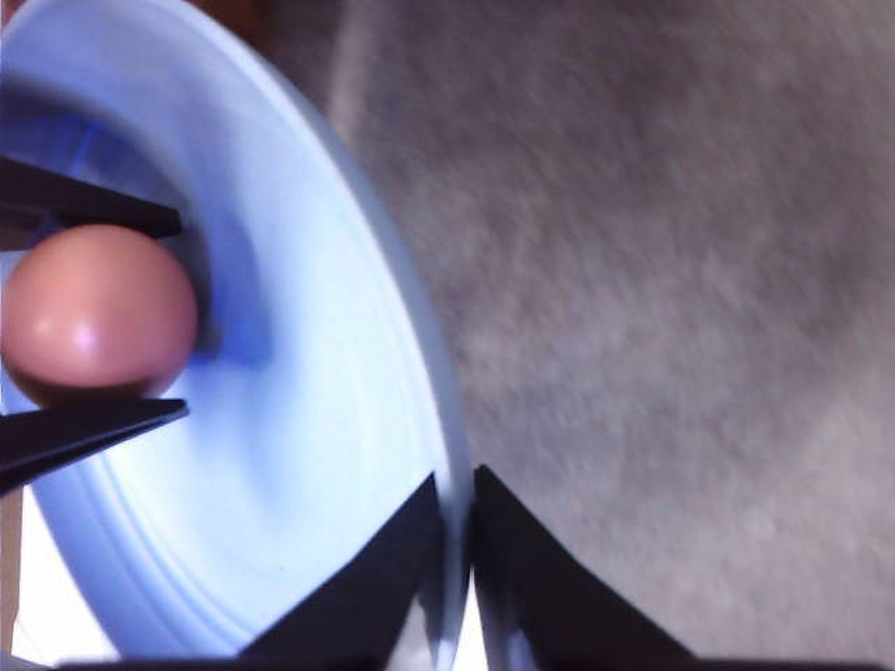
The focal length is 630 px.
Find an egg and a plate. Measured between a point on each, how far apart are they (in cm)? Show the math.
Egg: at (98, 315), depth ≈ 14.0 cm
Plate: at (193, 531), depth ≈ 18.9 cm
Gap across the image ≈ 6.3 cm
Depth gap = 18.9 − 14.0 = 4.9 cm
Total distance = √(gap across the image² + depth gap²) = √(6.3² + 4.9²) = 8.0 cm
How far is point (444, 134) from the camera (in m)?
0.24
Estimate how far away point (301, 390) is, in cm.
15.3
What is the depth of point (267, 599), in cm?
16.7
